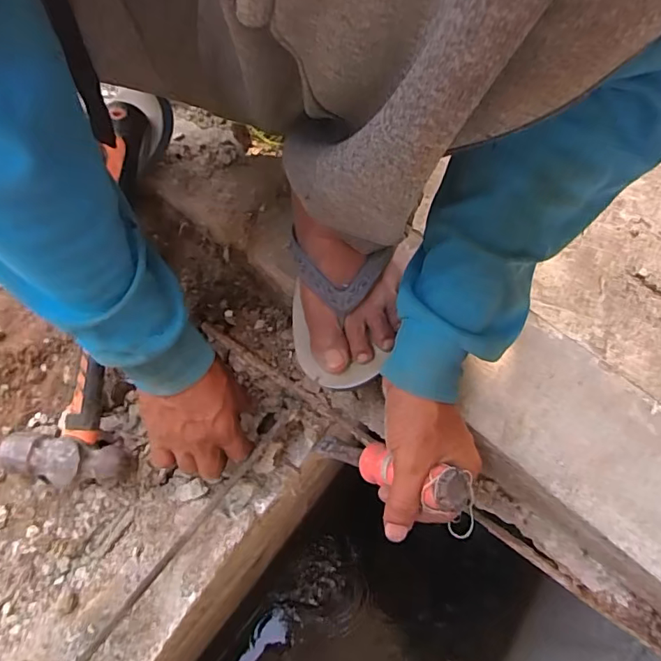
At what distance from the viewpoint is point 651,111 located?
281 mm

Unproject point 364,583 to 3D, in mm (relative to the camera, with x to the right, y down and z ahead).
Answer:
(87, 651, 1291)

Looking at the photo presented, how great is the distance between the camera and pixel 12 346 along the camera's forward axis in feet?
1.809

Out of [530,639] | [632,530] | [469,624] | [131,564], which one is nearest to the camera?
[632,530]

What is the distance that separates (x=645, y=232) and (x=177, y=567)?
1.821 feet

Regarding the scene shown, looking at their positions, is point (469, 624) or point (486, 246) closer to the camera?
point (486, 246)

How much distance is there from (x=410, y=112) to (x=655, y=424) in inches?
14.20

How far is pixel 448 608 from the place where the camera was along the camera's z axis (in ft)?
4.320

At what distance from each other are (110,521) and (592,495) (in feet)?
1.390

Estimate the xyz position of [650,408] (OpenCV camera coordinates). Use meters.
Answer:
(0.262, 0.064, 0.402)

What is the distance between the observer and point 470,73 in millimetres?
139

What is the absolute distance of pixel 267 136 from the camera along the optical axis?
1.808 ft

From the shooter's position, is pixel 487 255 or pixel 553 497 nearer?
pixel 487 255

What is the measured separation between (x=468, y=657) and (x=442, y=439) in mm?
1161

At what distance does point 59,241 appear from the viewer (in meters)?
0.297

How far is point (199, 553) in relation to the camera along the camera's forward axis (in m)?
0.467

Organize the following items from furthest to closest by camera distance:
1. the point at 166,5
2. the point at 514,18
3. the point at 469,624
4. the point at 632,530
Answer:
the point at 469,624, the point at 632,530, the point at 166,5, the point at 514,18

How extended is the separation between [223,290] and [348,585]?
3.395ft

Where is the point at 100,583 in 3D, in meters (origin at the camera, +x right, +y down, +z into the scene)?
(-0.205, 0.226, 0.455)

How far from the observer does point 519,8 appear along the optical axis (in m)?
0.117

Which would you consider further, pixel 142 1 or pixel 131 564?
pixel 131 564

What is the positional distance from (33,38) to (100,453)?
349mm

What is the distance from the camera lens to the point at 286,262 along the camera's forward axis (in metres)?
0.468
